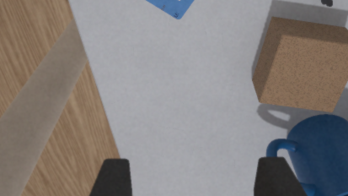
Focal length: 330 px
Which way is the box at (x=305, y=64) from the fingertips, left or right, and how far? No need to be exact. Reply in plain English. Measured sideways from the fingers, the position of the box at (x=305, y=64) is 10 centimetres right.
Lateral shift needed to align the end effector with the mug at (x=335, y=166)? No need to be exact. Reply in plain English. Laterally, the mug at (x=335, y=166) lies away from the gripper tips by 13 centimetres right.
By how much should the gripper move forward to bring its tips level with the box at (x=305, y=64)? No need to be exact. Reply in plain English. To be level with the box at (x=305, y=64), the gripper must still advance 16 centimetres.
If the end effector travels 6 centimetres straight along where it's pointed, does it stop short of the mug at (x=335, y=166)? Yes
